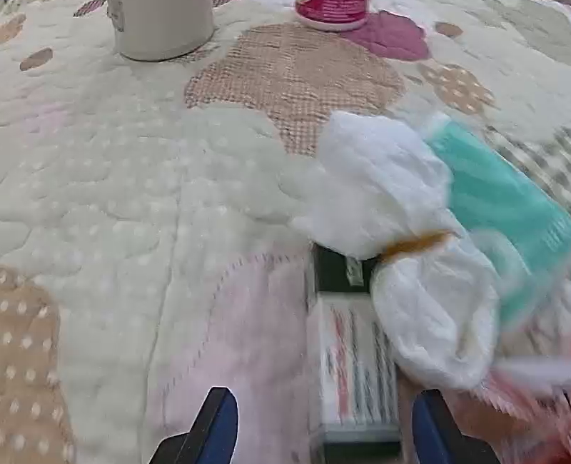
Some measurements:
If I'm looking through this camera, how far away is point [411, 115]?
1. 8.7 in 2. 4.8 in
1
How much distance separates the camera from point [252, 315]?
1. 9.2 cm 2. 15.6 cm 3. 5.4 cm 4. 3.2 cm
2
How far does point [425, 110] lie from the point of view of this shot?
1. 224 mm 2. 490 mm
1
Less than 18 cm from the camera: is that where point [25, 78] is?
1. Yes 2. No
2
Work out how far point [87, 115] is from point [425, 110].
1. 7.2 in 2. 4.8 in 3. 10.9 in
1
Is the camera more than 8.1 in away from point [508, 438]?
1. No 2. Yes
1
